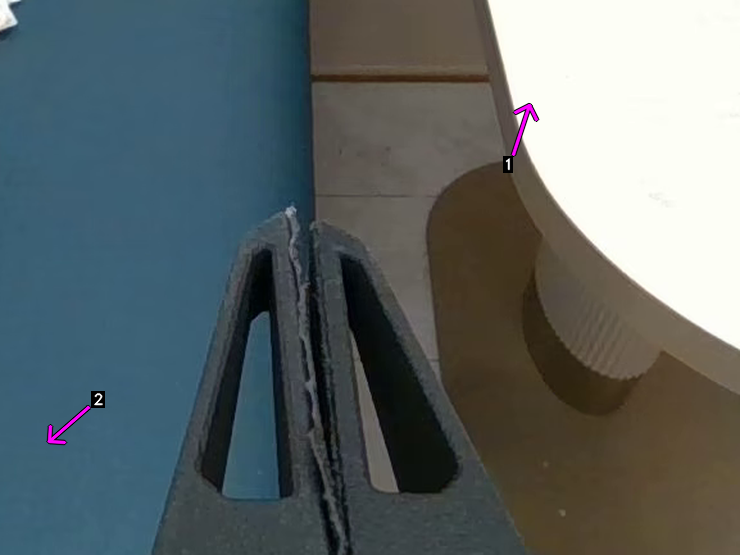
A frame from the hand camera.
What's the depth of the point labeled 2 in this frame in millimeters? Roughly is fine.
601
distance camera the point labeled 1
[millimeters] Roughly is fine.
404
